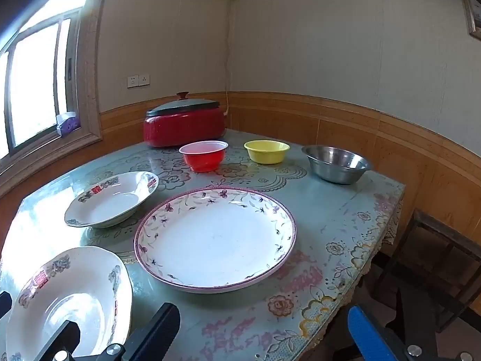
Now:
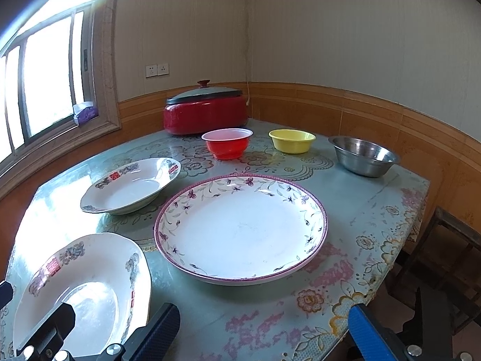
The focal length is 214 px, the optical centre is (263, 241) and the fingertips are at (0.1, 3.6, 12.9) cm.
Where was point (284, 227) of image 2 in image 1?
[255, 237]
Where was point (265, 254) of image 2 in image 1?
[237, 264]
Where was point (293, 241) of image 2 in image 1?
[263, 250]
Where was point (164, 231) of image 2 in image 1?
[144, 244]
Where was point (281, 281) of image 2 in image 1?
[253, 288]
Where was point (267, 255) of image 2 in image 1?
[239, 265]
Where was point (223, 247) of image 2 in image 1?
[198, 258]
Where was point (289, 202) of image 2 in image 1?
[261, 213]
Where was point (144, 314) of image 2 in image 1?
[126, 322]
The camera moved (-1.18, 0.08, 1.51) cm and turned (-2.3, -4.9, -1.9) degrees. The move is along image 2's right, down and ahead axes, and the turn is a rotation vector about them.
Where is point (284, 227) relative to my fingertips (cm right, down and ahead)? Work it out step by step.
In image 1: (255, 237)
Lens distortion: small
With the camera's turn undone = (255, 237) rotated by (2.3, 4.9, 1.9) degrees = (274, 228)
Shift in x = 274 - 284 = -10 px
Pixels from centre = 274 - 263 = 11 px
Depth = (focal length × move right - pixels from centre × move ahead) / shift = (214 × (-1.18) - 11 × 1.51) / (-10) = (-252.52 - 16.61) / (-10) = -269.13 / (-10) = 26.9 cm
Right of the camera = (x - centre x) × depth / focal length = (284 - 263) × 26.9 / 214 = 2.6 cm
Down from the camera = (y - centre y) × depth / focal length = (227 - 241) × 26.9 / 214 = -1.8 cm
From the fingertips = (right, down, depth) - fingertips = (2.6, -1.8, 26.9) - (0.1, 3.6, 12.9) = (2.5, -5.4, 14.0) cm
Would the fingertips close on that exact spot? no
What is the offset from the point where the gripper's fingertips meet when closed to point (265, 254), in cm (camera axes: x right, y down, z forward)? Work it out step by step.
In image 1: (237, 264)
Lens distortion: small
With the camera's turn undone = (237, 264) rotated by (2.3, 4.9, 1.9) degrees = (255, 255)
Shift in x = 255 - 265 = -10 px
Pixels from centre = 255 - 263 = -8 px
Depth = (focal length × move right - pixels from centre × move ahead) / shift = (214 × (-1.18) - (-8) × 1.51) / (-10) = (-252.52 - (-12.08)) / (-10) = -240.44 / (-10) = 24.0 cm
Right of the camera = (x - centre x) × depth / focal length = (265 - 263) × 24.0 / 214 = 0.2 cm
Down from the camera = (y - centre y) × depth / focal length = (254 - 241) × 24.0 / 214 = 1.5 cm
From the fingertips = (right, down, depth) - fingertips = (0.2, 1.5, 24.0) - (0.1, 3.6, 12.9) = (0.1, -2.1, 11.1) cm
Would the fingertips close on that exact spot? no
